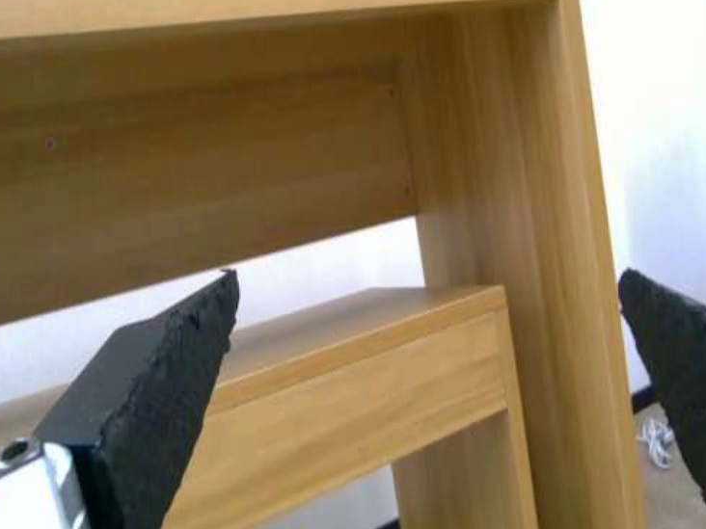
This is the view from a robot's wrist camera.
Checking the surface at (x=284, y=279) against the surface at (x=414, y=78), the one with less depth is the surface at (x=414, y=78).
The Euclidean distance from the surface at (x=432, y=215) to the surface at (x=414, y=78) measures 152 millimeters.
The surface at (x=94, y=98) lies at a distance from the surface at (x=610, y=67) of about 1289 millimeters.
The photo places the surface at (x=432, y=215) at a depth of 699 millimeters.
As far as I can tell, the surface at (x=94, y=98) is 629 millimeters from the camera.
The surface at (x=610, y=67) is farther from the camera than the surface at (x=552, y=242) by 821 millimeters.
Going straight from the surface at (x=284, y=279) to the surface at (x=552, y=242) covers 625 millimeters.
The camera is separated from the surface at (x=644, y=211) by 1324 millimeters.
